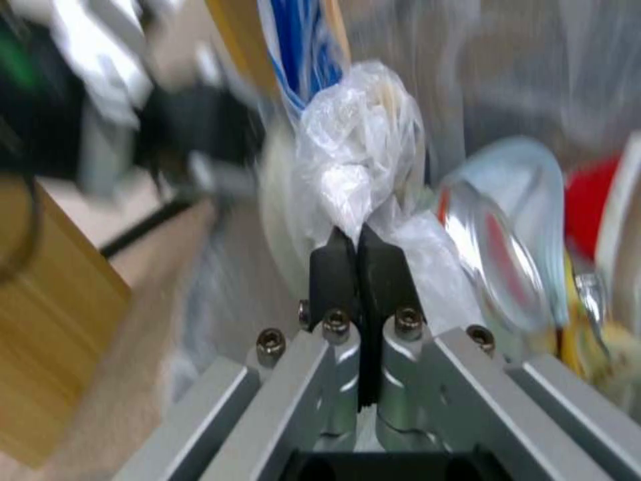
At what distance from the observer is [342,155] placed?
5.47 inches

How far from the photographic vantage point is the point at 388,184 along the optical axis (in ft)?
0.450
